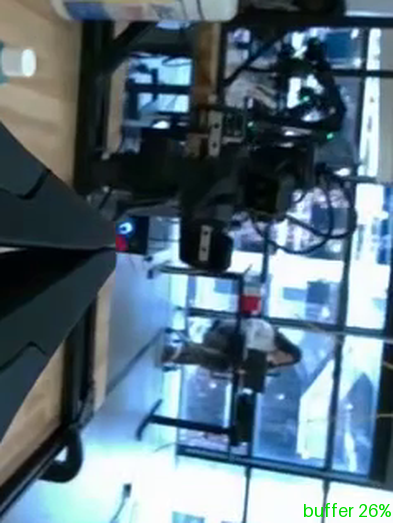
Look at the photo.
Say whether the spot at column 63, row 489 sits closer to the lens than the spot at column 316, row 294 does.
yep

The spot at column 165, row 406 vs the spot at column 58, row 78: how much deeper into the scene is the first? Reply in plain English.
In this image, the spot at column 165, row 406 is behind the spot at column 58, row 78 by roughly 13.7 ft.

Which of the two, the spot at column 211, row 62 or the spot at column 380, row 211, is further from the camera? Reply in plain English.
Of the two, the spot at column 211, row 62 and the spot at column 380, row 211, the farther is the spot at column 380, row 211.

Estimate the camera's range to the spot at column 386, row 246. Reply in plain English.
From where the picture was taken, the spot at column 386, row 246 is about 15.1 ft away.

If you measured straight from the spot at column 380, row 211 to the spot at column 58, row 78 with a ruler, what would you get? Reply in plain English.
Going straight from the spot at column 380, row 211 to the spot at column 58, row 78 covers 14.1 ft.

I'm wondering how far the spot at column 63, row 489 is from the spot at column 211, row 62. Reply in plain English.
The segment joining the spot at column 211, row 62 and the spot at column 63, row 489 has a length of 7.7 ft.

